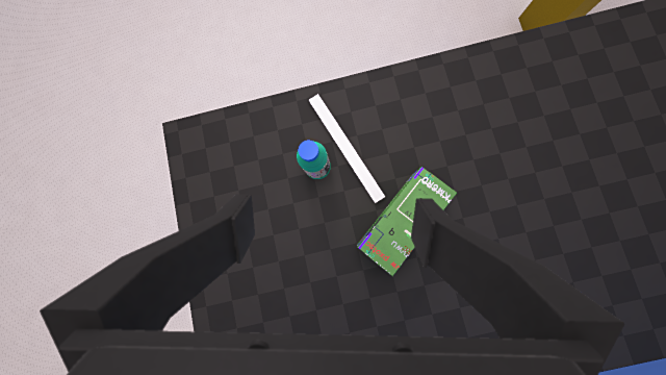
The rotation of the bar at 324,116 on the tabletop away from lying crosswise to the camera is 58 deg.
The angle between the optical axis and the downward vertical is 9 deg.
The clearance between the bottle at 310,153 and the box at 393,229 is 124 millimeters.
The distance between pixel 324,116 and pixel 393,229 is 253 millimeters.
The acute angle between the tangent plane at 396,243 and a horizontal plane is 0 deg.
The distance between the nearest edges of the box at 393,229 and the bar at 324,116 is 14 millimeters.
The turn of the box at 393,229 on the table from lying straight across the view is 51 deg.
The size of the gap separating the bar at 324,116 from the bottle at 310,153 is 29 millimeters.
